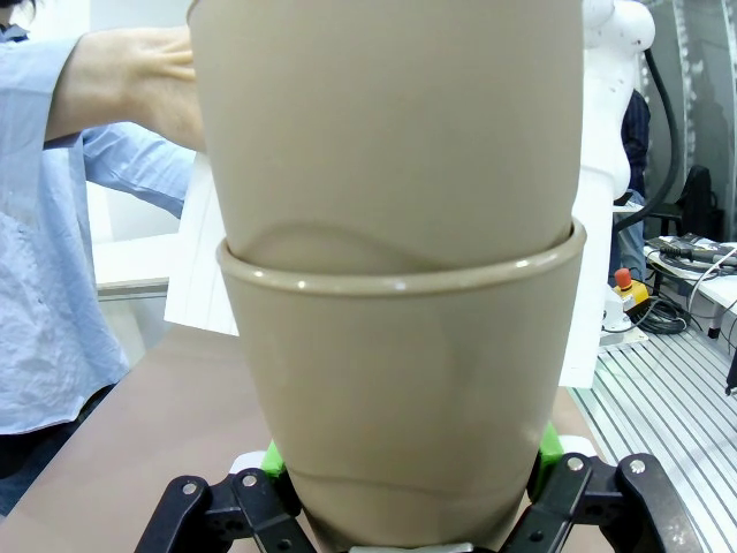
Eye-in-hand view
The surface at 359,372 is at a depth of 67 millimeters.
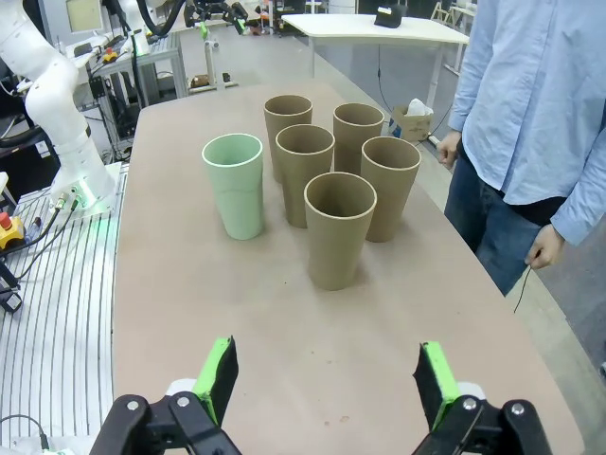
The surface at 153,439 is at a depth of 80 millimeters.
